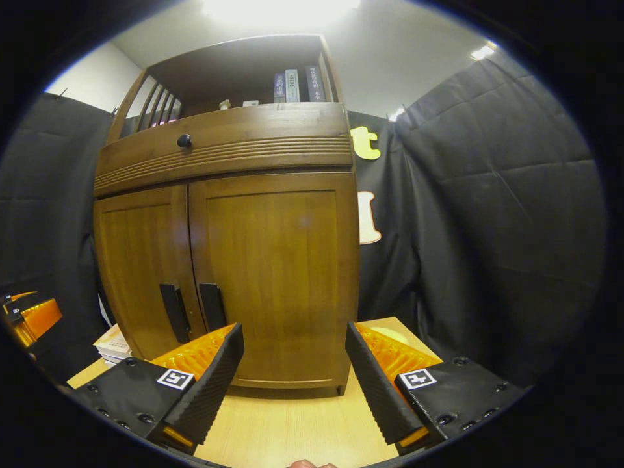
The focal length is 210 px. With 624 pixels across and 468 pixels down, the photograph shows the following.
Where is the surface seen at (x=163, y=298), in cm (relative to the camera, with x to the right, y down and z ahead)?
(-25.2, 12.4, 27.4)

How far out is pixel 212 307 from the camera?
0.295 m

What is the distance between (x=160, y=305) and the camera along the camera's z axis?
308 millimetres

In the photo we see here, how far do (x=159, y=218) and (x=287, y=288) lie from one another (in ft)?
0.873

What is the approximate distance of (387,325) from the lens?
0.769 meters

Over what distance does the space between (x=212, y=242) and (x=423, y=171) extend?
1.049 metres

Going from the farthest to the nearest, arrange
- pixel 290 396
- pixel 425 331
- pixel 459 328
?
pixel 425 331 → pixel 459 328 → pixel 290 396

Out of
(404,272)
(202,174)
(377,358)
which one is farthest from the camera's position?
(404,272)

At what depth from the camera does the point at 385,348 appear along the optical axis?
104 millimetres

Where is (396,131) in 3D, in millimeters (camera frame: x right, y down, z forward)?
(549, -733, 1094)

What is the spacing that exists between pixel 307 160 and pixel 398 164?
101.0cm

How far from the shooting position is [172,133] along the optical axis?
11.23 inches

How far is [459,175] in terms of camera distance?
0.701 m

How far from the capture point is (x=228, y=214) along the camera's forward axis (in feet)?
1.007

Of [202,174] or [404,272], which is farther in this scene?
[404,272]

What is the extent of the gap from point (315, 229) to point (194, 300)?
259 millimetres

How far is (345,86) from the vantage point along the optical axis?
107.0cm

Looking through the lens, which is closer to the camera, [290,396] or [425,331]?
[290,396]

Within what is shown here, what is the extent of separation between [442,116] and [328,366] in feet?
3.891

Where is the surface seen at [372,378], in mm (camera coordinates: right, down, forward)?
(33, 85, 80)

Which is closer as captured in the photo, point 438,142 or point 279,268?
point 279,268

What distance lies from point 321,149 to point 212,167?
0.592ft

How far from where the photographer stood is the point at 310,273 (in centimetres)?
32.3
